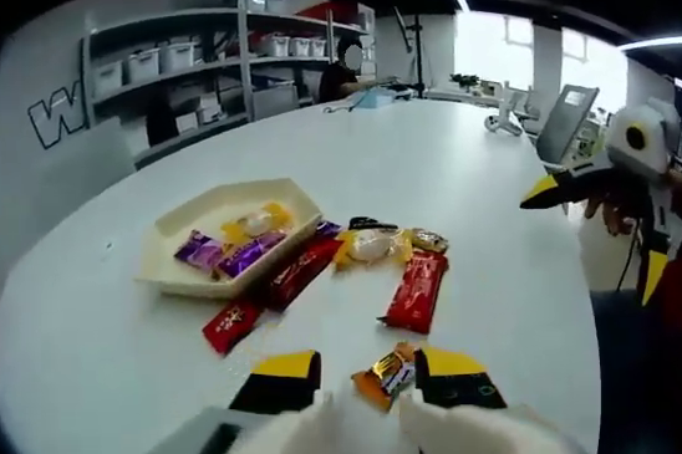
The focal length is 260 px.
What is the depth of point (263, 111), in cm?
218.8
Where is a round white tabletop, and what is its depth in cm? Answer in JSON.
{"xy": [484, 185], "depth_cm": 36.5}
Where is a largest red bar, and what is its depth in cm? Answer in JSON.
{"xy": [413, 290], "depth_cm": 18.1}
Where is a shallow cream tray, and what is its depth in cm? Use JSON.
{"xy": [181, 275], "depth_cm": 21.4}
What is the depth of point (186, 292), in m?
0.176
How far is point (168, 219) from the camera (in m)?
0.261
